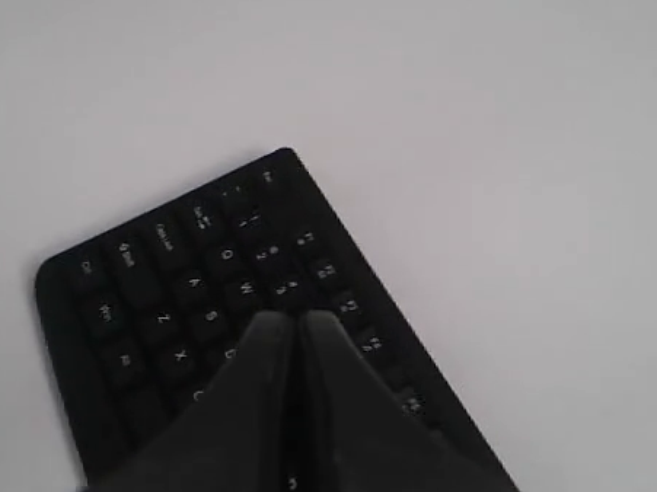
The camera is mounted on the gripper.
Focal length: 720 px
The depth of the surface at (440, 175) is 0.371 meters.
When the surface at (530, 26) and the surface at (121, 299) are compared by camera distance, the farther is the surface at (530, 26).
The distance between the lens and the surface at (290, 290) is 0.317 meters.
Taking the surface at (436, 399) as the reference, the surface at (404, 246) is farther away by 0.054 meters.
